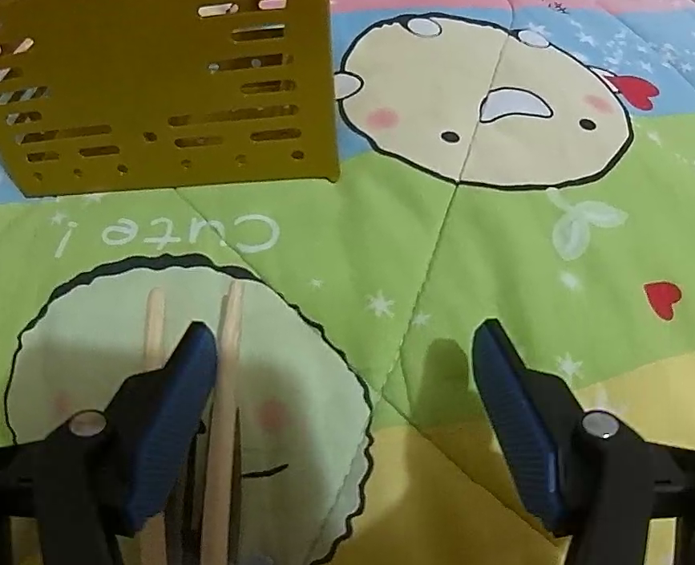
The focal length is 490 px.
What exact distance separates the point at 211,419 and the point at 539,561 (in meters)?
0.095

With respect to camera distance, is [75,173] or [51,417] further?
[75,173]

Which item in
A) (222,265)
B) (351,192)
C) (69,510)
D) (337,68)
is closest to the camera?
(69,510)

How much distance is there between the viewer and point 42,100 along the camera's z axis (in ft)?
0.505

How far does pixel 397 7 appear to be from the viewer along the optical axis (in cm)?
26.0

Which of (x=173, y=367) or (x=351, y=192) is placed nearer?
(x=173, y=367)

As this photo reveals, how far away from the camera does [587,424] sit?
8.0 cm

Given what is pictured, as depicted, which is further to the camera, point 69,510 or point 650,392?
point 650,392

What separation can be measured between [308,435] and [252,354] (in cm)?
3.0

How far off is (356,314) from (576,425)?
0.083m

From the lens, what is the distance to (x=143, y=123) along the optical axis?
6.58 inches

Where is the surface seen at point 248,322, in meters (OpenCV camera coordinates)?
(-0.030, 0.013, 0.151)

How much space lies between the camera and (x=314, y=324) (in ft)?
0.493

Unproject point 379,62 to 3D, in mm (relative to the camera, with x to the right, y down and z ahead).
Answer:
(17, -110, 231)

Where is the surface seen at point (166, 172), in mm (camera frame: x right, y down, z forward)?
(-73, -42, 186)

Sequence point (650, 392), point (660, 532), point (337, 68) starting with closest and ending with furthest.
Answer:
point (660, 532), point (650, 392), point (337, 68)

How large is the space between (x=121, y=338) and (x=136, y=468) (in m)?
0.080

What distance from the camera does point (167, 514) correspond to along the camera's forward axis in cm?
11.5

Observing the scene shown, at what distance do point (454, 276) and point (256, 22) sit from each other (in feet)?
0.341

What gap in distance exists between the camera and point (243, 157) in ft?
0.607

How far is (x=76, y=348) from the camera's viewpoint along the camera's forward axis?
14.2 centimetres

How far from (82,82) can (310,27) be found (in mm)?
86

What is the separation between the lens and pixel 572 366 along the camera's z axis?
133 millimetres
